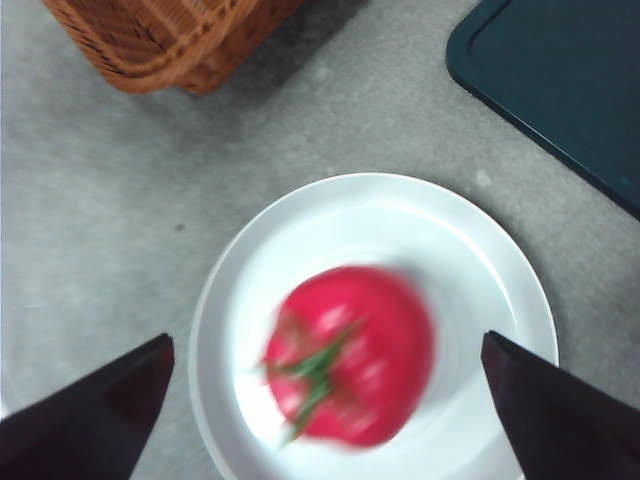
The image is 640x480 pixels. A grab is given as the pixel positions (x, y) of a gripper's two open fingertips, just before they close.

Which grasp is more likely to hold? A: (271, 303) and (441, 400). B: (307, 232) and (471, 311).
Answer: A

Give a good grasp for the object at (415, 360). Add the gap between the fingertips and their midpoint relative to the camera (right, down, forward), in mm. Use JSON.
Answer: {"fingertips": [[345, 459], [353, 255]], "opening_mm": 90, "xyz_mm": [10, 52, 206]}

